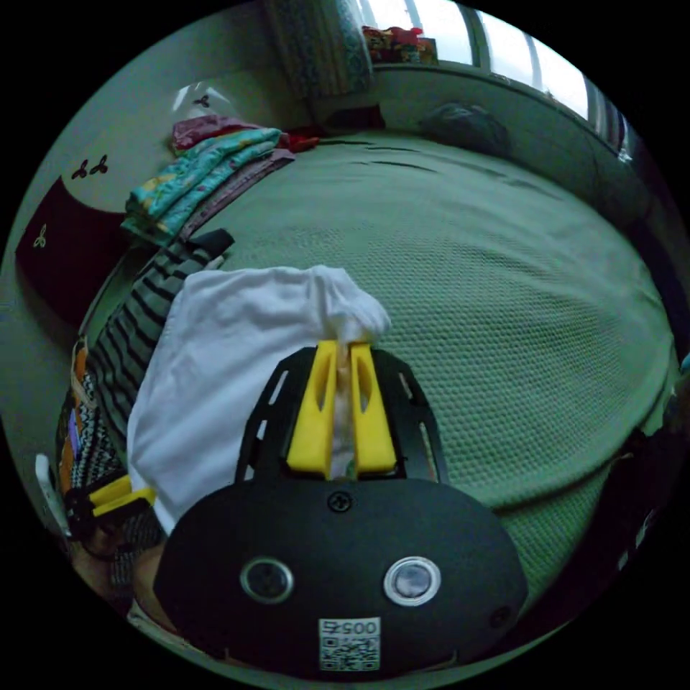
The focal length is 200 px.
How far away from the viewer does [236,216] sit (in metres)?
0.373

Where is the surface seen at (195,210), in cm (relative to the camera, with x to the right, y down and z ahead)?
(-40.4, -37.1, 36.9)

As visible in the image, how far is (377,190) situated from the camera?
0.316m

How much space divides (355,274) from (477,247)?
0.175 m

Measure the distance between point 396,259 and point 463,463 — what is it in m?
0.222

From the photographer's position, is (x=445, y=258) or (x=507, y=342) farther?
(x=445, y=258)

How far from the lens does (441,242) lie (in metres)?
0.230

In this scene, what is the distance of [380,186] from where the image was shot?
1.068 feet

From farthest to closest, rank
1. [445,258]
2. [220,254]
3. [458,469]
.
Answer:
[220,254] → [445,258] → [458,469]

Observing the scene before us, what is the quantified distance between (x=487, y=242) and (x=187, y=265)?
0.449m

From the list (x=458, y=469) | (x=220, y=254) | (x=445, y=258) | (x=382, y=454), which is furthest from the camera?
(x=220, y=254)

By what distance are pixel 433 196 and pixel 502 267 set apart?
203mm

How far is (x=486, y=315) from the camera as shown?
0.181 meters

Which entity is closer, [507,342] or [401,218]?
[507,342]

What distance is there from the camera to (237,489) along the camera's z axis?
0.045m

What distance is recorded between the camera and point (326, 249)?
9.75 inches

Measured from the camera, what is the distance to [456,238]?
232 millimetres

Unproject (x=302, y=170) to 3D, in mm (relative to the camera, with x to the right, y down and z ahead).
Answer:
(-132, -531, 452)

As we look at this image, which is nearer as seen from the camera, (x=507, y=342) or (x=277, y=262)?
(x=507, y=342)

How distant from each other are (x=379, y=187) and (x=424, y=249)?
8.76 inches

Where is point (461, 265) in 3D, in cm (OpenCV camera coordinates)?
(13.9, -10.2, 21.0)

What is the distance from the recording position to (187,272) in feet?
0.776

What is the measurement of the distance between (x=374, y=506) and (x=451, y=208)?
39.8 centimetres
